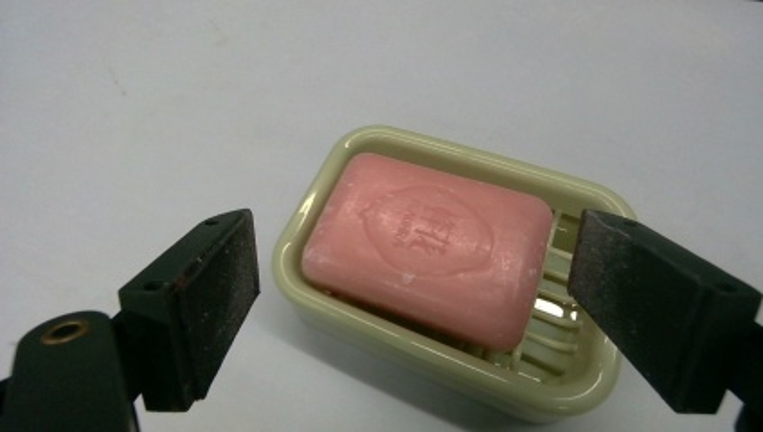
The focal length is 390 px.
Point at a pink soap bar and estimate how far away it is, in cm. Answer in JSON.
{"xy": [425, 247], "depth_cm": 12.8}
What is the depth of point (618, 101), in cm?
20.5
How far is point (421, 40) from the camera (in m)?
0.242
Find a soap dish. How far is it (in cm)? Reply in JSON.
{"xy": [544, 382], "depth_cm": 12.2}
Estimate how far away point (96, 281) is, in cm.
18.7
